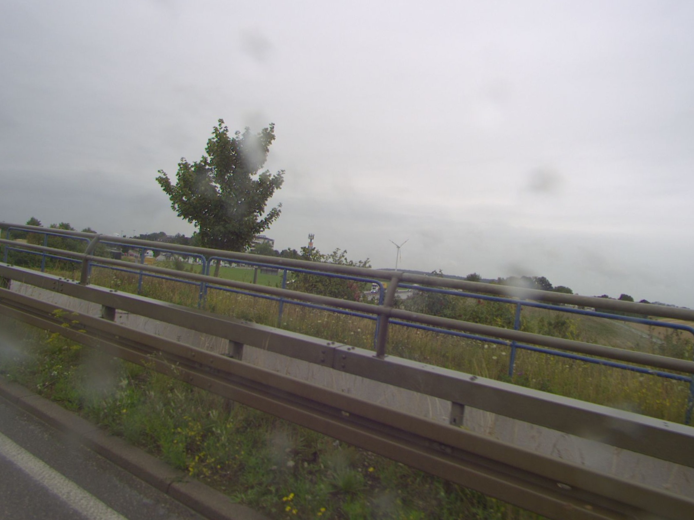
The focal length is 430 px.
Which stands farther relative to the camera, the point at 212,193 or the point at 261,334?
the point at 212,193

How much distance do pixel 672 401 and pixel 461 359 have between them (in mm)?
2598

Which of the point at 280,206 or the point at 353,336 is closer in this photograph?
the point at 353,336

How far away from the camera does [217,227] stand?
14.8m

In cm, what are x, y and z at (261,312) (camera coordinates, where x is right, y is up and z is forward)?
(-162, -96, 816)

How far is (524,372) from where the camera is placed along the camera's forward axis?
6253 mm

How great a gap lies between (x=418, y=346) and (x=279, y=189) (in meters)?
10.6

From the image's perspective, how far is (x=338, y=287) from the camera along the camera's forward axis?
37.5 feet

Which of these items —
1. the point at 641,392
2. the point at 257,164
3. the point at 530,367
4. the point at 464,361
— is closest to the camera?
the point at 641,392

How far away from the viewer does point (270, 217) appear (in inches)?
621

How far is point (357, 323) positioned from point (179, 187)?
10181 mm

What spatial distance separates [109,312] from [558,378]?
20.5 feet

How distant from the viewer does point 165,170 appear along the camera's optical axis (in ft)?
52.2

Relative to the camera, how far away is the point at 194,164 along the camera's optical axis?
15.1 metres

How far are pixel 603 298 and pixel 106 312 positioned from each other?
4705mm

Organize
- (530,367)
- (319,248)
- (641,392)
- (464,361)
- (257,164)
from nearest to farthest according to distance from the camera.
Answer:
(641,392) → (530,367) → (464,361) → (319,248) → (257,164)

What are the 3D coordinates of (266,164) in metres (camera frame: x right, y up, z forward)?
(-3.05, 3.49, 16.42)

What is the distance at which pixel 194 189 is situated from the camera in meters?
16.3

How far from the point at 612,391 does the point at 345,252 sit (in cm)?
784

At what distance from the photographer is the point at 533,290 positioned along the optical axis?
2.55 m

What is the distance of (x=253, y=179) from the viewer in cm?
1685

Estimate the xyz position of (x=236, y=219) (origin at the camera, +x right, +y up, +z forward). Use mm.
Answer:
(-3988, 1410, 15612)

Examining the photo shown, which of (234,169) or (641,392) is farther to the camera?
(234,169)
